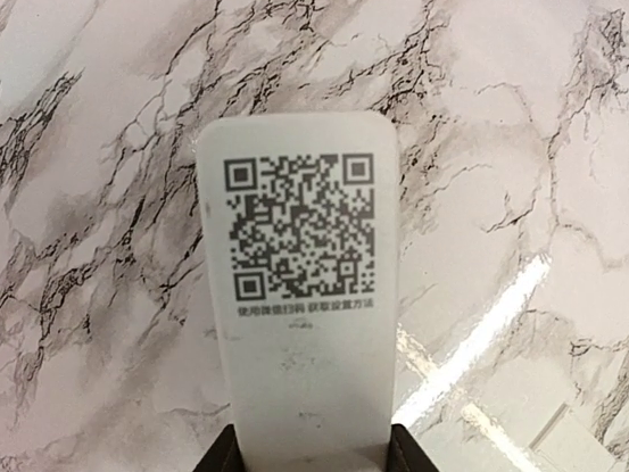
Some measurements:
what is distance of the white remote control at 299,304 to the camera Close to 67 millimetres.
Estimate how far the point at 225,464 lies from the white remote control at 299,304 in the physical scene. Roughly 39 millimetres.
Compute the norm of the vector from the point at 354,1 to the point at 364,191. Close to 132 millimetres.
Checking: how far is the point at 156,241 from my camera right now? I'd say 142 millimetres.
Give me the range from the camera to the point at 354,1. Somewhere near 151 millimetres.
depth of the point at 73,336 Roughly 138 millimetres from the viewpoint.
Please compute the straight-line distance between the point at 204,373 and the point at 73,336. About 61 millimetres apart.
